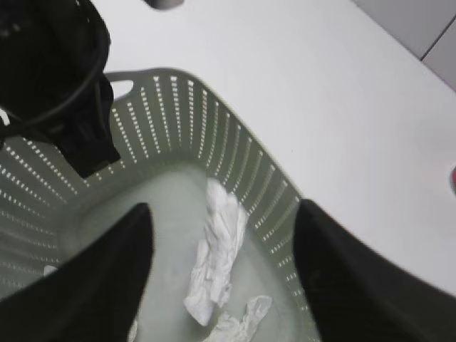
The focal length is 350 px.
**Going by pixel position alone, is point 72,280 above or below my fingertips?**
Below

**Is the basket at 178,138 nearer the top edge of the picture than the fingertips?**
Yes

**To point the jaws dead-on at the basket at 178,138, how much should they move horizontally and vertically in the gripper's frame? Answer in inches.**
Left by 1.6 inches; down by 1.6 inches

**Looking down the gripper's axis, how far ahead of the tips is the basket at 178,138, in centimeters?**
19.6 centimeters

